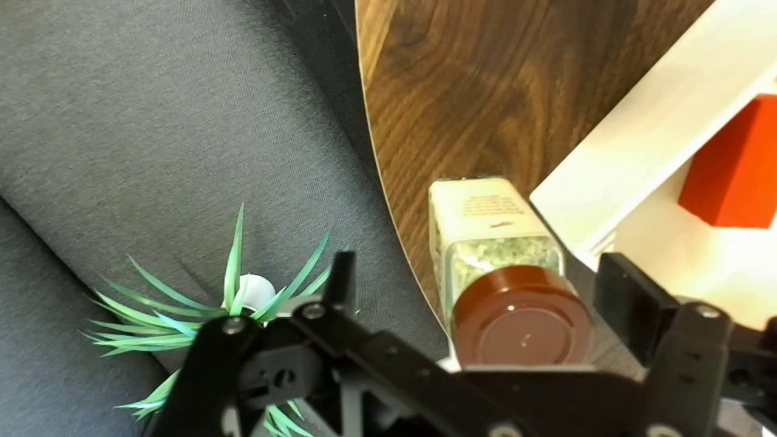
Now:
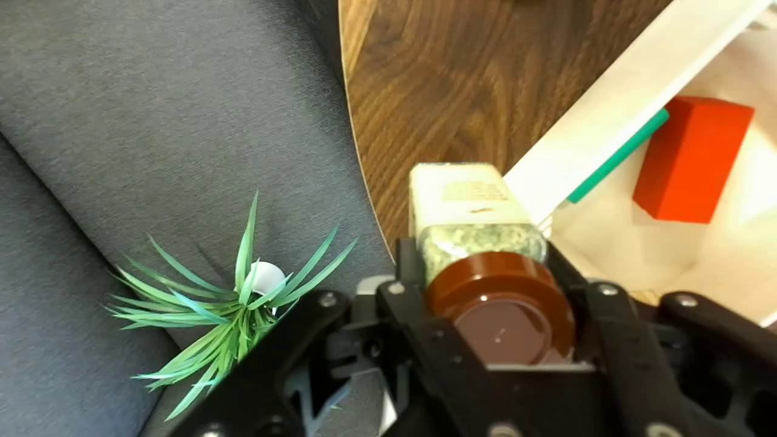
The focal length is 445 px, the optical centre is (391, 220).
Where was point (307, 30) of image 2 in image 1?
[285, 32]
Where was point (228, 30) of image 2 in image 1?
[202, 35]
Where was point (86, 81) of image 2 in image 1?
[50, 94]
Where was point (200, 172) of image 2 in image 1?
[179, 185]
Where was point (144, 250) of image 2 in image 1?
[122, 269]
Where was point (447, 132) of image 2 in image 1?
[477, 141]
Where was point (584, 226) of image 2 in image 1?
[626, 236]
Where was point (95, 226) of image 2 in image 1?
[67, 247]
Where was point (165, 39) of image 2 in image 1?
[135, 46]
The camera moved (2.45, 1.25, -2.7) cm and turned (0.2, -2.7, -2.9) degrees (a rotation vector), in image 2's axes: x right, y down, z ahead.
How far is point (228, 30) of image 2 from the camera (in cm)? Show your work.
Same point in image 1: (202, 35)
Lens distortion: small
Corrected for the turn = (202, 35) rotated by (-0.2, 2.7, 2.9) degrees = (236, 32)
Shift in x = 236 - 228 = 8 px, too small to triangulate
Depth by eye ≈ 82.7 cm
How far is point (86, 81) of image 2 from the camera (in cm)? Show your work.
Same point in image 1: (50, 94)
Lens distortion: small
Corrected for the turn = (50, 94) rotated by (-0.2, 2.7, 2.9) degrees = (89, 84)
Shift in x = 89 - 86 = 3 px, too small to triangulate
Depth by eye ≈ 87.3 cm
